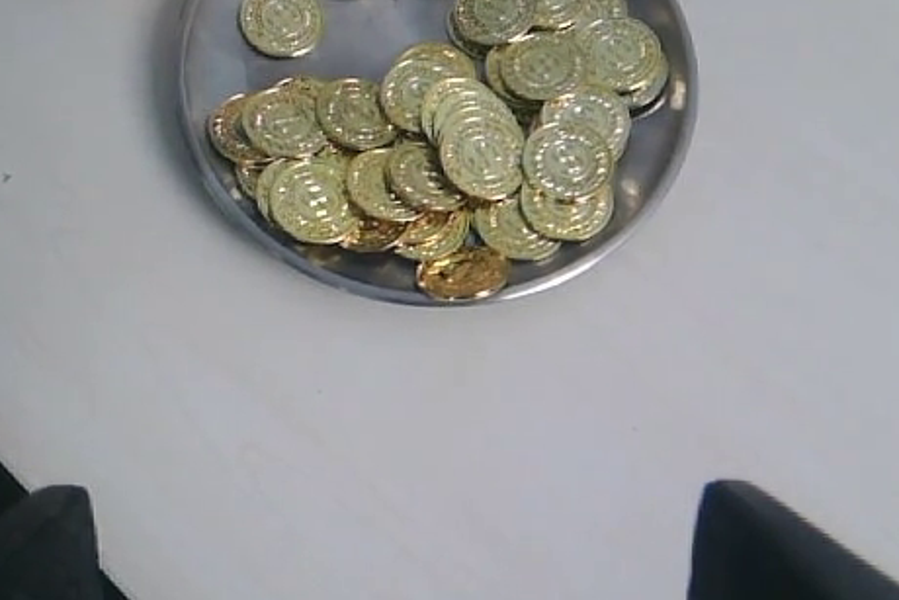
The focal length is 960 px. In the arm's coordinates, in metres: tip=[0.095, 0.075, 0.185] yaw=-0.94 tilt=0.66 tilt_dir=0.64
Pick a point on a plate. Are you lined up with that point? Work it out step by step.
Plate: pixel (372, 26)
Where the gripper would land if lowered vertically: (384, 575)
Gap right in the picture: about -0.008 m
Gap up in the picture: about 0.224 m
Picture right, in the arm's axes = (cos(yaw), sin(yaw)) = (cos(-0.94), sin(-0.94)) = (0.590, -0.808)
Picture up, in the arm's axes = (-sin(yaw), cos(yaw)) = (0.808, 0.590)
Move = gap right * picture right + gap up * picture up = -0.008 * (0.590, -0.808) + 0.224 * (0.808, 0.590) = (0.176, 0.139) m
New position = tip + move = (0.095, 0.075) + (0.176, 0.139) = (0.271, 0.214) m
Length of the move = sqrt(0.176^2 + 0.139^2) = 0.224 m
Lined up (within 0.02 m)? 0.224 >= 0.02, so no
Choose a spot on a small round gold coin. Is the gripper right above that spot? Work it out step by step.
Small round gold coin: pixel (471, 274)
Where the gripper would land if lowered vertically: (384, 575)
Gap right in the picture: about 0.031 m
Gap up in the picture: about 0.107 m
Picture right, in the arm's axes = (cos(yaw), sin(yaw)) = (cos(-0.94), sin(-0.94)) = (0.590, -0.808)
Picture up, in the arm's axes = (-sin(yaw), cos(yaw)) = (0.808, 0.590)
Move = gap right * picture right + gap up * picture up = 0.031 * (0.590, -0.808) + 0.107 * (0.808, 0.590) = (0.105, 0.038) m
New position = tip + move = (0.095, 0.075) + (0.105, 0.038) = (0.200, 0.113) m
Length of the move = sqrt(0.105^2 + 0.038^2) = 0.112 m
Lined up (within 0.02 m)? 0.112 >= 0.02, so no
